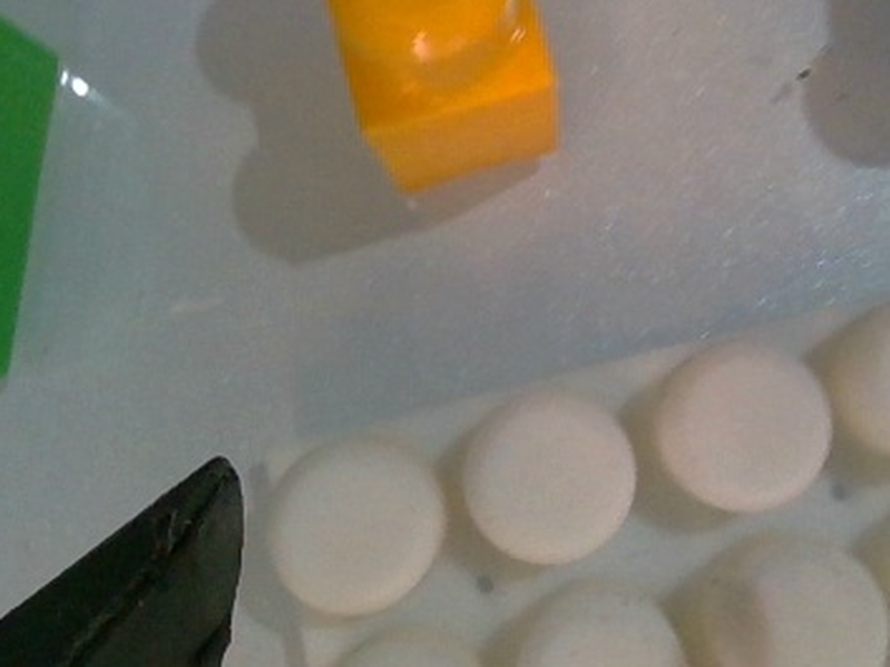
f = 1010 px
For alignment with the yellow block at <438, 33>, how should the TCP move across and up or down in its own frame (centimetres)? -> It's 2.7 cm left and 2.8 cm up in the gripper's frame.
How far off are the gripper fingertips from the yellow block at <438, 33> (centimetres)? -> Around 7.7 cm to the yellow block at <438, 33>.
